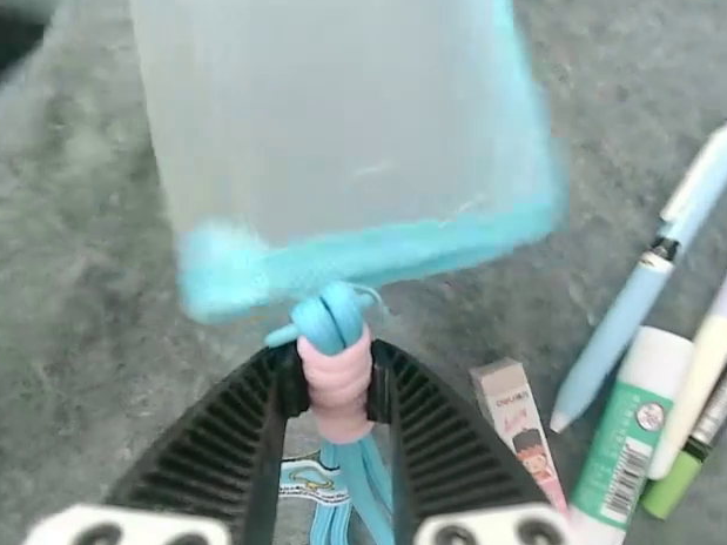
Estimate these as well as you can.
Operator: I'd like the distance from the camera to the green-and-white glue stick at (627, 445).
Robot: It's roughly 7.4 inches from the lens.
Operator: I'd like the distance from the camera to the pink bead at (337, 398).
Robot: It's roughly 4.9 inches from the lens.
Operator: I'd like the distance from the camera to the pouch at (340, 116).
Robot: It's roughly 8.0 inches from the lens.
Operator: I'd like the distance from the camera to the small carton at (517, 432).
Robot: It's roughly 7.2 inches from the lens.
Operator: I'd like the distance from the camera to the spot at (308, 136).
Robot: It's roughly 7.9 inches from the lens.
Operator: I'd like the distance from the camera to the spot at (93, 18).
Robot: It's roughly 7.9 inches from the lens.
